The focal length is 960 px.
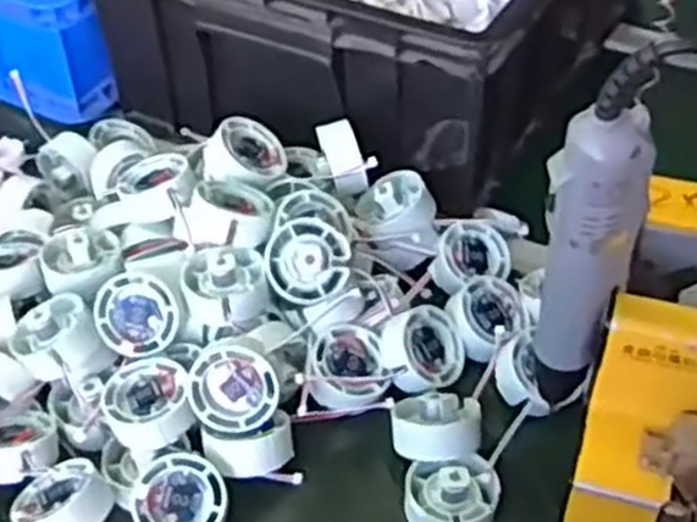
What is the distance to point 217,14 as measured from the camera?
0.730 meters

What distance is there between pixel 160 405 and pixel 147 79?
0.361 metres

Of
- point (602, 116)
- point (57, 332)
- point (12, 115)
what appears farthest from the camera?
point (12, 115)

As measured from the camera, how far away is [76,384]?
603 mm

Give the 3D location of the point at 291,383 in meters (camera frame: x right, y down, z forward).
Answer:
(-0.037, 0.079, 0.604)

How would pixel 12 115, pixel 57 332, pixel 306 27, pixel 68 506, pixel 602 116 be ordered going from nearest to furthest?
pixel 602 116
pixel 68 506
pixel 57 332
pixel 306 27
pixel 12 115

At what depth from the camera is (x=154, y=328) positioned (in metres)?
0.615

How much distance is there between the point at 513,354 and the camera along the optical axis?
616mm

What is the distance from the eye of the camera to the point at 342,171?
69.6 centimetres

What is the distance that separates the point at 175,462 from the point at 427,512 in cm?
15.2

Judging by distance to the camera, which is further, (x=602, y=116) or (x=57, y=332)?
(x=57, y=332)

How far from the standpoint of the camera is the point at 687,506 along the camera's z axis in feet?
1.581

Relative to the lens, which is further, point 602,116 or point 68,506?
point 68,506

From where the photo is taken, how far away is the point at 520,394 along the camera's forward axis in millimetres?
610

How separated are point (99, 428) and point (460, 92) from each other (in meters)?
0.332

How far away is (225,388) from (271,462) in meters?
0.054

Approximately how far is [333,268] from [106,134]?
0.279 m

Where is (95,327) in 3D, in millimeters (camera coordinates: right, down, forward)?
(-164, 44, 617)

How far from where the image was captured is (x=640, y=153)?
1.327 feet

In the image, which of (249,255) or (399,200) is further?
(399,200)

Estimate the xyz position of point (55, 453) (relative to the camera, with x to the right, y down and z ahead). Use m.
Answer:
(-0.182, 0.120, 0.587)

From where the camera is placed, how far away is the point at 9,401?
1.985 feet

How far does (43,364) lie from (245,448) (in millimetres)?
149
